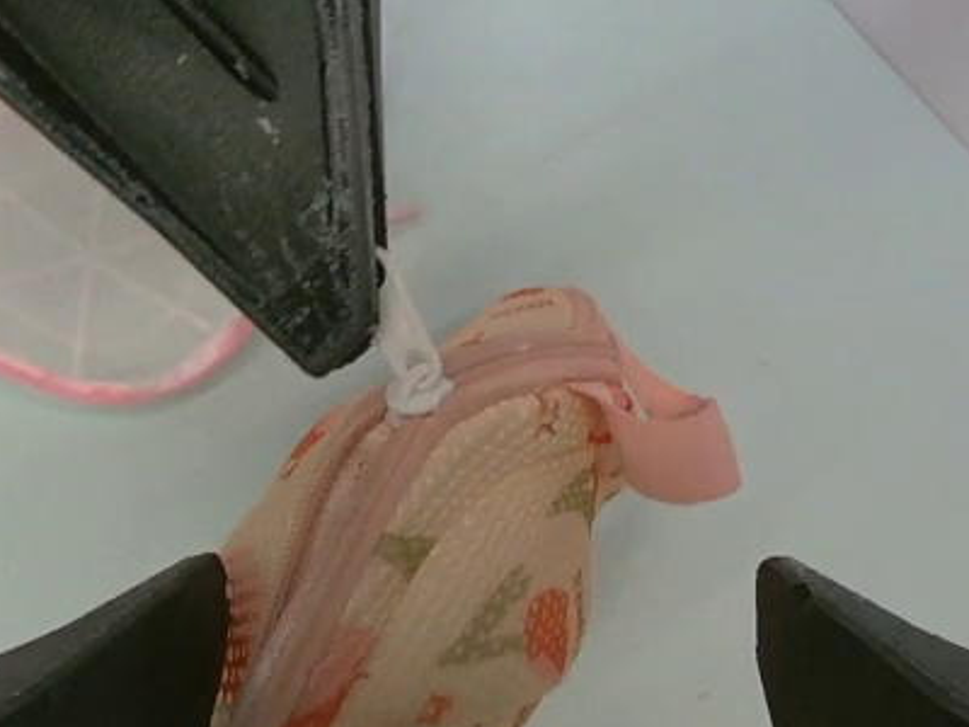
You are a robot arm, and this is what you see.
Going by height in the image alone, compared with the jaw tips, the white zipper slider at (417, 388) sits higher.
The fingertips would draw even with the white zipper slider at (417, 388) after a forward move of 1.2 centimeters.
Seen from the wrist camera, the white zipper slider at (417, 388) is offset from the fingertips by 1.0 centimeters to the left.
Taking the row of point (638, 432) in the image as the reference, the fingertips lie below it.
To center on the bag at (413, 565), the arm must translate left.
